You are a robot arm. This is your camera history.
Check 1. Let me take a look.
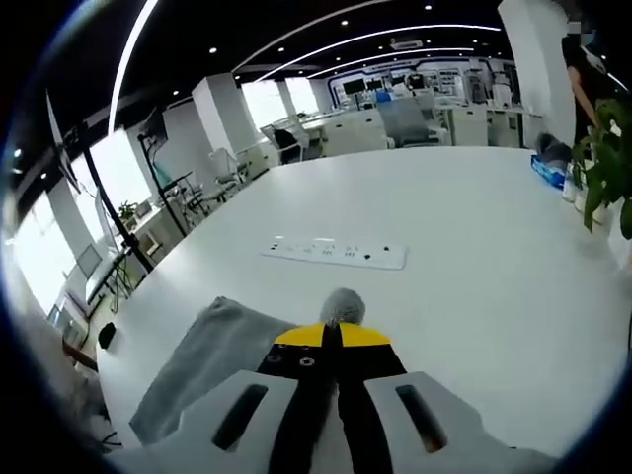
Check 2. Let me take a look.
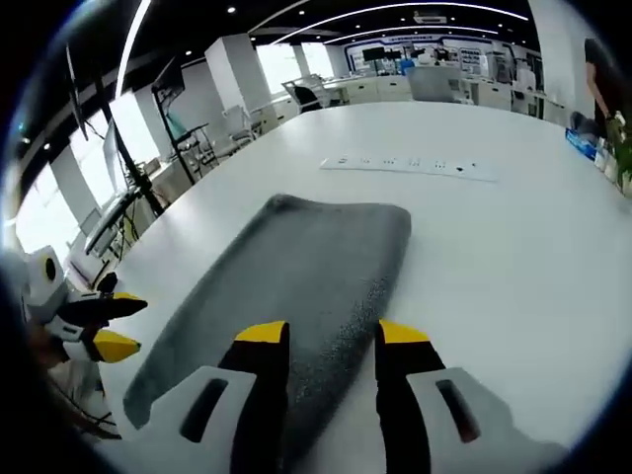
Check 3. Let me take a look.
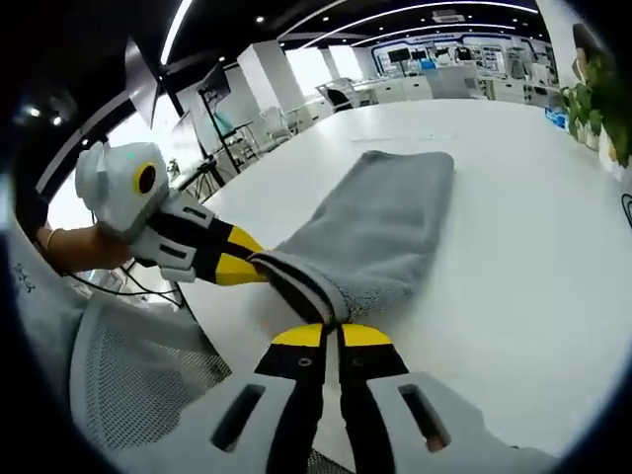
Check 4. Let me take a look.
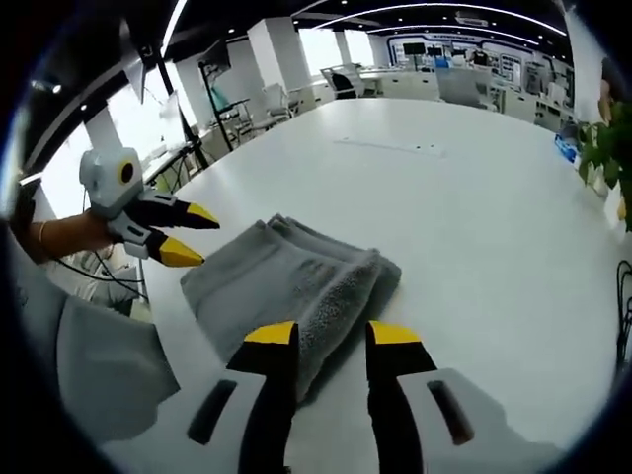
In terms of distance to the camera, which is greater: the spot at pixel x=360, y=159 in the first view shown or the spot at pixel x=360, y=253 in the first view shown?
spot at pixel x=360, y=159 in the first view shown

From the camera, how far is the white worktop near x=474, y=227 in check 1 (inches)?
12

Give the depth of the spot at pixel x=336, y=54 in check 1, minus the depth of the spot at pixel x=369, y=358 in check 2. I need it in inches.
177

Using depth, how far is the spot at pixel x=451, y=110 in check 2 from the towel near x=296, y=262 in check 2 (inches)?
27

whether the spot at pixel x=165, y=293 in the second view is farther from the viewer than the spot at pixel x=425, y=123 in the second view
no

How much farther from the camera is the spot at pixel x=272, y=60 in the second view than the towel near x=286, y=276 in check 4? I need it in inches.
142

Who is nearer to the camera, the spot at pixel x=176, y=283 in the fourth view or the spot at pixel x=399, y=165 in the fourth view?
spot at pixel x=176, y=283 in the fourth view

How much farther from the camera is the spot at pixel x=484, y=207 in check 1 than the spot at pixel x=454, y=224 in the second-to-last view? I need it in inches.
4

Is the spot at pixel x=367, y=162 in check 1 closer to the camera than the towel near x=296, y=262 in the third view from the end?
no

